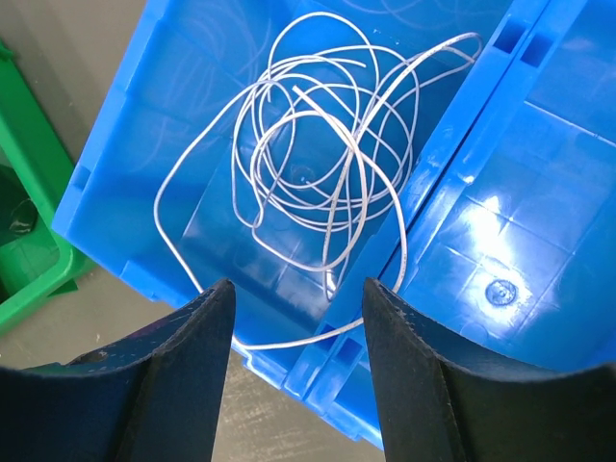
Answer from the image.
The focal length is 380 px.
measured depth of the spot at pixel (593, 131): 9 in.
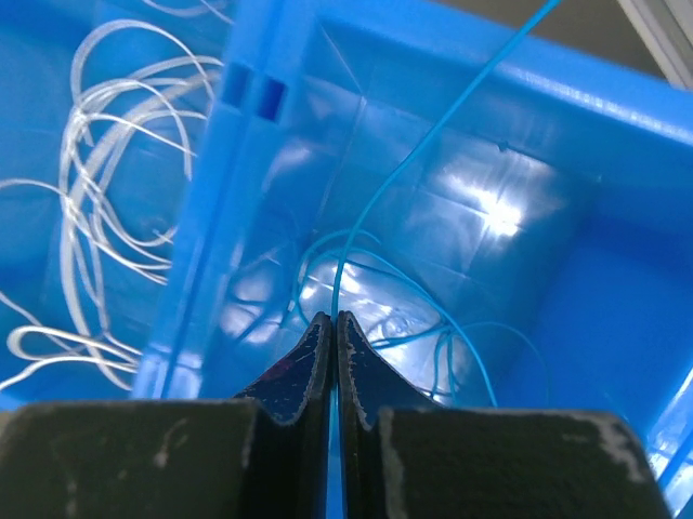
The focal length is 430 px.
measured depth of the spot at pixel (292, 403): 3 in.
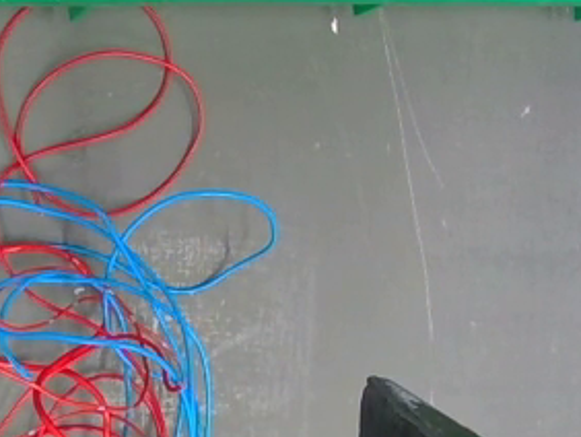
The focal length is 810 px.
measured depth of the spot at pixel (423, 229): 15 in.
